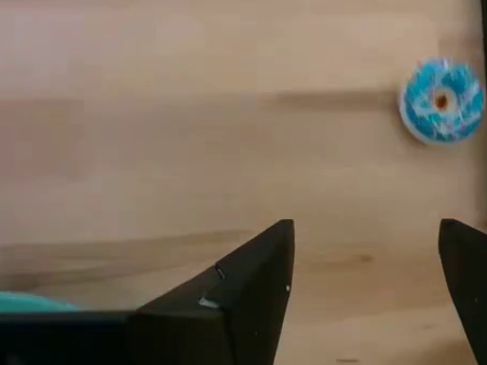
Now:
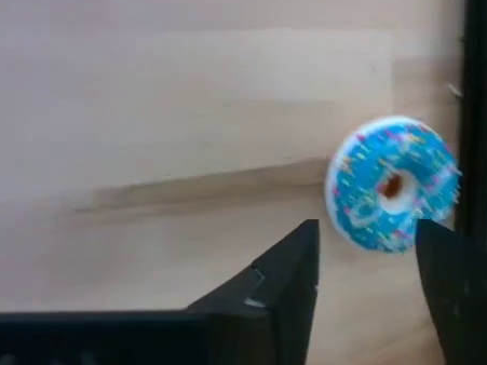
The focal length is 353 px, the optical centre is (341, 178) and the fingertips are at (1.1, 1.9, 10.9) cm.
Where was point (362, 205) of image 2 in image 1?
[421, 101]
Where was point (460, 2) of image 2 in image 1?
out of view
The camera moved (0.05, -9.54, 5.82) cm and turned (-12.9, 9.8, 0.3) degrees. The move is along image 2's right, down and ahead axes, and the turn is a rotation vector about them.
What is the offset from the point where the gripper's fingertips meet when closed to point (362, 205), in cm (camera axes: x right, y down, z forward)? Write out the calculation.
Match in image 1: (421, 101)
Lens distortion: small
Corrected for the turn = (421, 101) rotated by (12.9, -9.8, -0.3) degrees = (362, 15)
Shift in y = 15 − 205 = -190 px
Pixels from centre = 15 − 178 = -163 px
Depth = (focal length × move down − pixels from centre × move ahead) ÷ shift = (353 × (-9.54) − (-163) × 5.82) ÷ (-190) = (-3367.62 − (-948.66)) ÷ (-190) = -2418.96 ÷ (-190) = 12.7 cm
Right of the camera = (x − centre x) × depth ÷ focal length = (362 − 341) × 12.7 ÷ 353 = 0.8 cm
Down from the camera = (y − centre y) × depth ÷ focal length = (205 − 178) × 12.7 ÷ 353 = 1.0 cm
From the fingertips = (right, down, depth) − fingertips = (0.8, 1.0, 12.7) − (1.1, 1.9, 10.9) = (-0.3, -0.9, 1.8) cm
Between the fingers? no
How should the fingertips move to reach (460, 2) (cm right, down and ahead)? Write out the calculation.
Match in image 1: out of view, so can't triangulate
Depth by eye ≈ 13.5 cm
Right of the camera = (x − centre x) × depth ÷ focal length = (460 − 341) × 13.5 ÷ 353 = 4.6 cm
Down from the camera = (y − centre y) × depth ÷ focal length = (2 − 178) × 13.5 ÷ 353 = -6.7 cm
From the fingertips = (right, down, depth) − fingertips = (4.6, -6.7, 13.5) − (1.1, 1.9, 10.9) = (3.5, -8.6, 2.6) cm
Between the fingers? no
